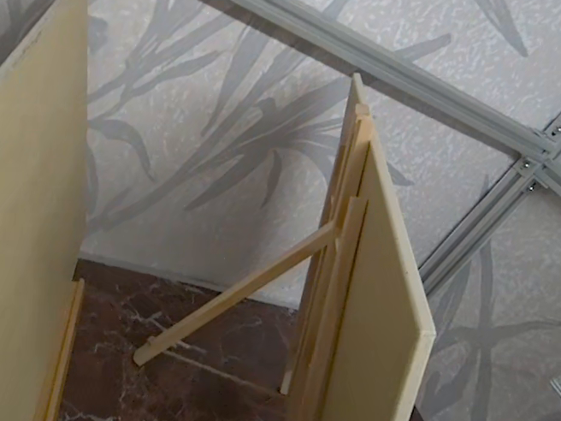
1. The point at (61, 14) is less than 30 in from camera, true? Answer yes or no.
Yes.
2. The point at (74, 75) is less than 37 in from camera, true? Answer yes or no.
Yes.
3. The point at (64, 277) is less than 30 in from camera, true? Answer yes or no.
Yes.
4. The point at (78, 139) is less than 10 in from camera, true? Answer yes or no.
No.
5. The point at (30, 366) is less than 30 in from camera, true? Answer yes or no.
Yes.
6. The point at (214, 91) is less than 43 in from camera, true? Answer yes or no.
Yes.
